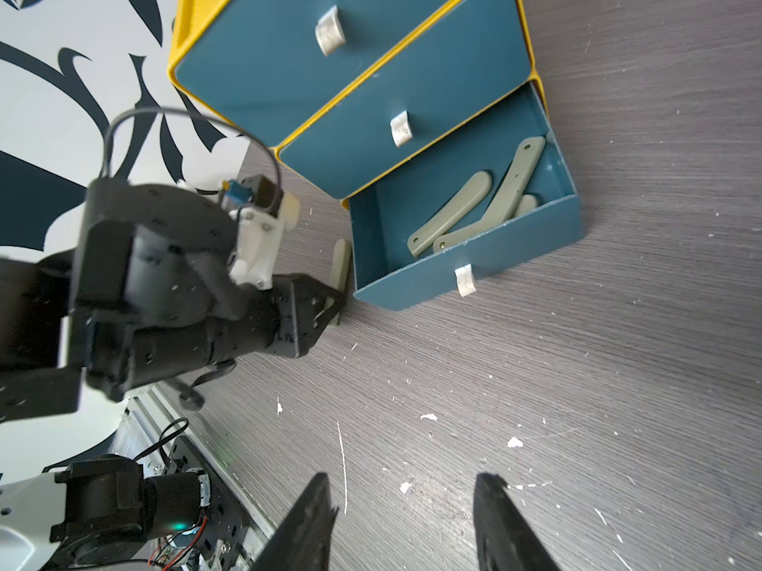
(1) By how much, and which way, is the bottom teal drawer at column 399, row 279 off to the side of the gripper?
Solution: Left by 1.2 centimeters
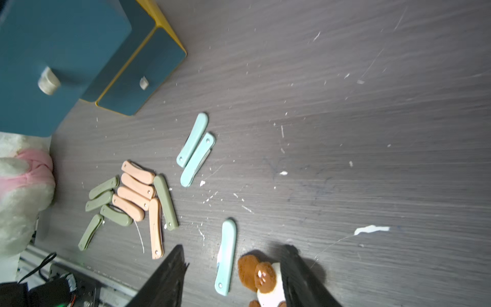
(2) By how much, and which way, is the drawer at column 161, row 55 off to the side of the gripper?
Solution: Left by 14.2 centimeters
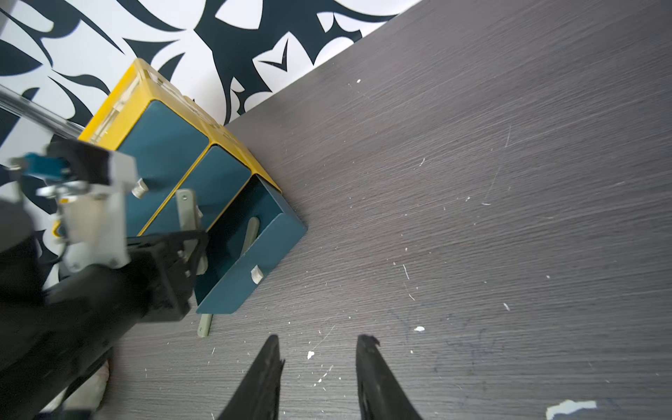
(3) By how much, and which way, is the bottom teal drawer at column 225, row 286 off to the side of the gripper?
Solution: Left by 14.5 centimeters
